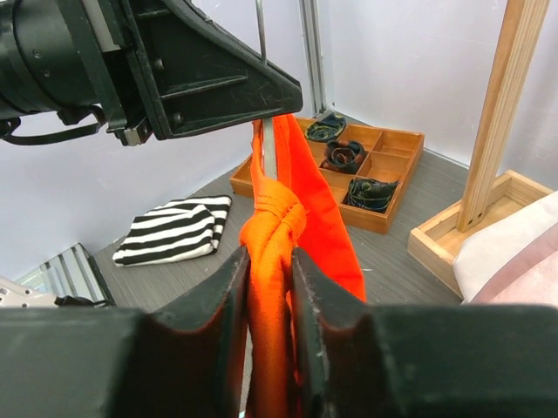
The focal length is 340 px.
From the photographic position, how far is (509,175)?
23.34 inches

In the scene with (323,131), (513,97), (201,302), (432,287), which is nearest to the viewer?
(201,302)

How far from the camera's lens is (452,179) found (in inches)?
26.93

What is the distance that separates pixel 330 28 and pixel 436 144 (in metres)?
0.371

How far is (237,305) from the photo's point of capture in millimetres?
94

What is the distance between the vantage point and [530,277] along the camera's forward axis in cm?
19.1

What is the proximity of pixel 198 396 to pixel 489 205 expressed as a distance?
26.52 inches

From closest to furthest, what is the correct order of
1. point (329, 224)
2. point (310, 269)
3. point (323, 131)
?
1. point (310, 269)
2. point (329, 224)
3. point (323, 131)

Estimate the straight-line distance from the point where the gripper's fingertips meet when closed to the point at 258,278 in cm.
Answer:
3.9

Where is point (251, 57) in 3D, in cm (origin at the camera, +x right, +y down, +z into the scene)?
(-1.2, -8.3, 18.3)

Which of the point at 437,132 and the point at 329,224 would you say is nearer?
the point at 329,224

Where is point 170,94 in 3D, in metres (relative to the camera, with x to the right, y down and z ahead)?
(-0.055, -0.063, 0.182)

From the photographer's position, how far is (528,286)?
188 mm

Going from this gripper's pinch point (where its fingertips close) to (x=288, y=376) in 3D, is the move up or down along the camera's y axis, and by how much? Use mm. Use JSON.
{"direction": "down", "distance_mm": 30}

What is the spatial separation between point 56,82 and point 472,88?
2.216 ft

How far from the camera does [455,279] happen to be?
0.507m

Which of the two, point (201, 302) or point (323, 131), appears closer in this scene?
point (201, 302)

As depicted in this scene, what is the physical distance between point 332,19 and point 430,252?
588 millimetres

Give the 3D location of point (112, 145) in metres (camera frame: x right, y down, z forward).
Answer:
(-0.337, -0.140, 0.711)

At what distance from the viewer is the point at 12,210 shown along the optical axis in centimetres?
66.2

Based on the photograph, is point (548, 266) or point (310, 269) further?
point (548, 266)

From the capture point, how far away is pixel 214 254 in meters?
0.671

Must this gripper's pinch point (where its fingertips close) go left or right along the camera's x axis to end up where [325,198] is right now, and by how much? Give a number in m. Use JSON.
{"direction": "right", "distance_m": 0.039}

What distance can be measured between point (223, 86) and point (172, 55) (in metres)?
0.031

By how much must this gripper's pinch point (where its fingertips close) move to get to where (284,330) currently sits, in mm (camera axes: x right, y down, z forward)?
(5, 18, -44)

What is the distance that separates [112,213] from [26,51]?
672 mm

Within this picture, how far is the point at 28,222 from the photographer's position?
2.260ft
